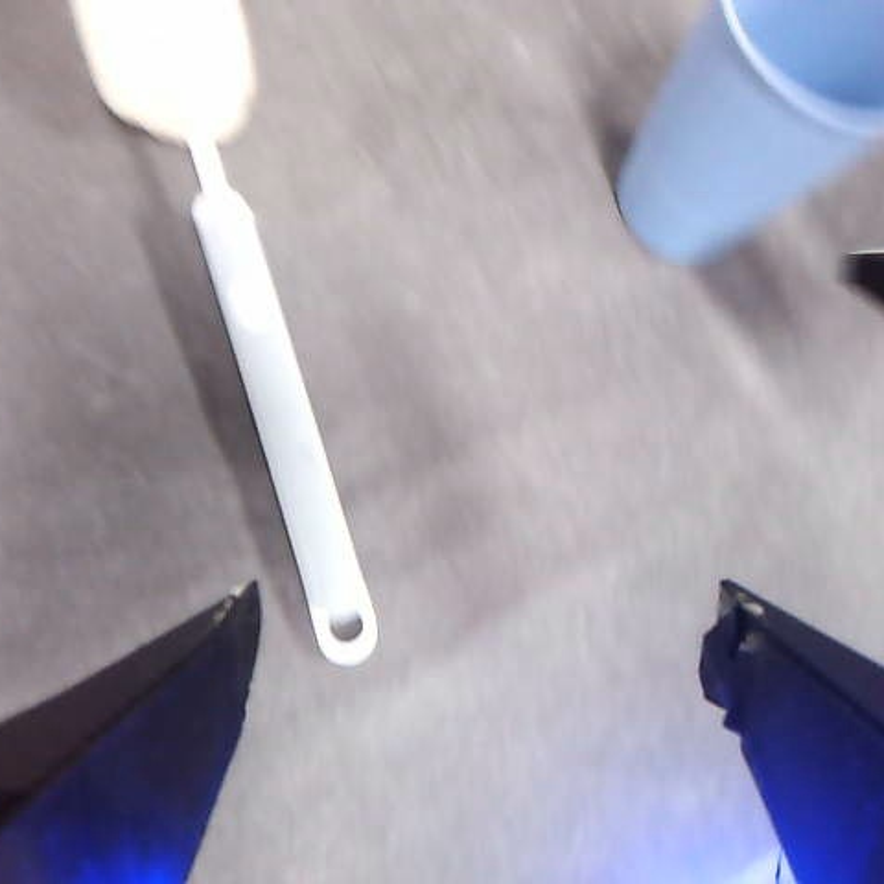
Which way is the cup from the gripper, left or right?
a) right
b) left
a

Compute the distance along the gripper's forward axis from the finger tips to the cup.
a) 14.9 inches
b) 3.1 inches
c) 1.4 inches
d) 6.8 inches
d

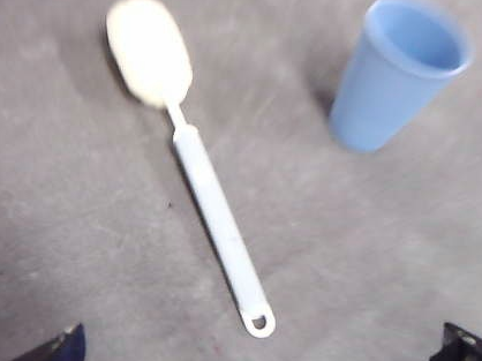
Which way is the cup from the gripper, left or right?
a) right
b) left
a

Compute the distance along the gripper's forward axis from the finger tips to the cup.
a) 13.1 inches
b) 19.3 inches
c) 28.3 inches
a

